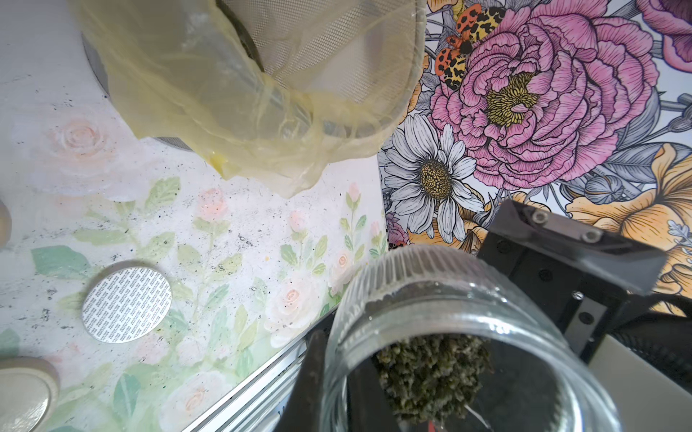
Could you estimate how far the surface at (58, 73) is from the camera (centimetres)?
25.0 cm
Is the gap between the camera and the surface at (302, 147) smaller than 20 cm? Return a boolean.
true
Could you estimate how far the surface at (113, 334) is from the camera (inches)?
11.0 in
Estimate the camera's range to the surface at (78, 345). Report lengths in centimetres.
26.4 cm
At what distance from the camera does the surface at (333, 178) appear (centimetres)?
54.7 cm
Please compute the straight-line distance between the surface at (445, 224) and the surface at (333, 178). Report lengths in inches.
13.8 in
